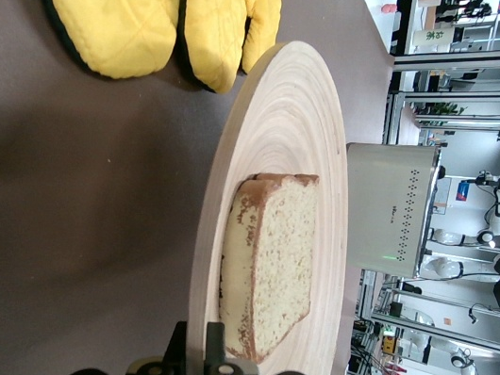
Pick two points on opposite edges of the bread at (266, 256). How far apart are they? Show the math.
True span: about 9.9 cm
Endpoints: (259, 363), (273, 173)
Apparent span = sqrt((273 - 259)^2 + (363 - 173)^2) = 191 px
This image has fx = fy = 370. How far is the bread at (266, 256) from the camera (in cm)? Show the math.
Distance from the camera = focal length * true span / apparent span = 370 * 9.9 / 191 = 19.2 cm
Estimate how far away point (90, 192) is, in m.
0.206
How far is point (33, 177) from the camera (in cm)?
17.5
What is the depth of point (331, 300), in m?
0.339
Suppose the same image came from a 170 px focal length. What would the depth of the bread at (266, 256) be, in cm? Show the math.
Distance from the camera = focal length * true span / apparent span = 170 * 9.9 / 191 = 8.8 cm
